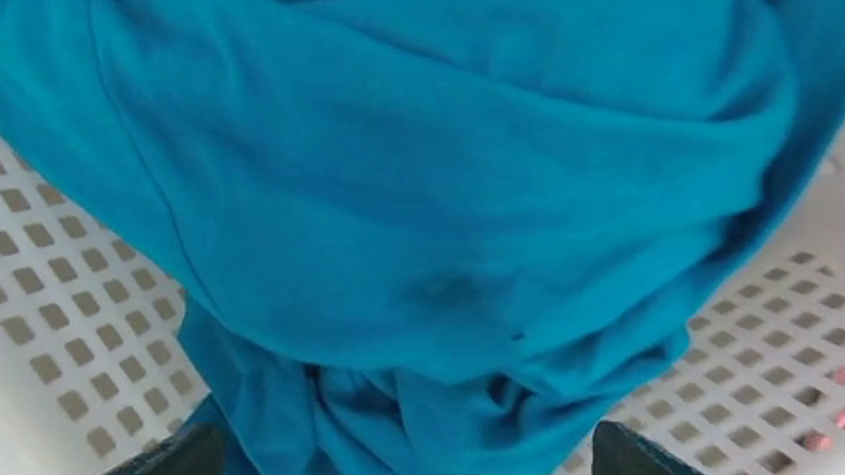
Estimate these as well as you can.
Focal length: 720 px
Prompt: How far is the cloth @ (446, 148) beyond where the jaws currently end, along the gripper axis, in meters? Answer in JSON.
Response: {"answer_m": 0.040}

